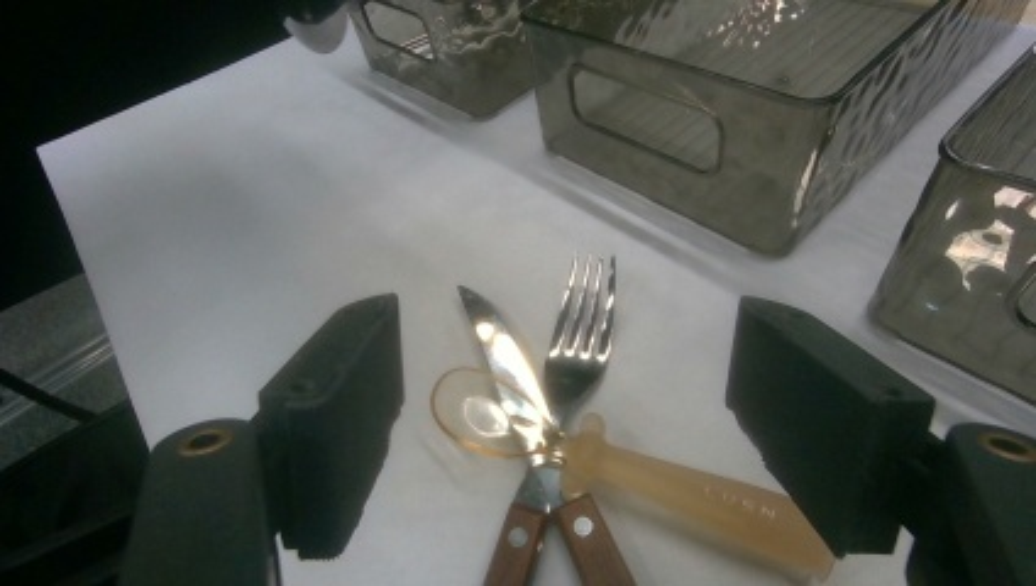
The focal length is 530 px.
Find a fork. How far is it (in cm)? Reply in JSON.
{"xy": [580, 340], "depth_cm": 21.8}
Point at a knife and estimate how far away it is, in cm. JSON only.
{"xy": [541, 506], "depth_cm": 17.0}
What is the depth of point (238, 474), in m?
0.060
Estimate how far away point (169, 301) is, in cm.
27.9
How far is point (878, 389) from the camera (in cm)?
6.4
